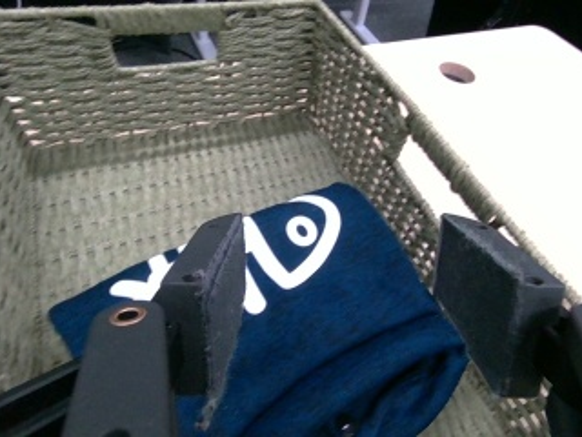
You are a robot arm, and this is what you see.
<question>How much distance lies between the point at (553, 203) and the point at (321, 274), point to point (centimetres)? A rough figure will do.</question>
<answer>28</answer>
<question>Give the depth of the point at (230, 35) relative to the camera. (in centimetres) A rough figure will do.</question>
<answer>32</answer>
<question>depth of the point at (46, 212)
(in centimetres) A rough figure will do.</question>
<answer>31</answer>
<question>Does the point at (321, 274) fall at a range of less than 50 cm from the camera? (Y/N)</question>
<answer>Y</answer>
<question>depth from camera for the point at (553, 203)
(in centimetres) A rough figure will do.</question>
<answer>38</answer>
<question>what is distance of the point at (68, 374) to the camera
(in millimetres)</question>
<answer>63</answer>
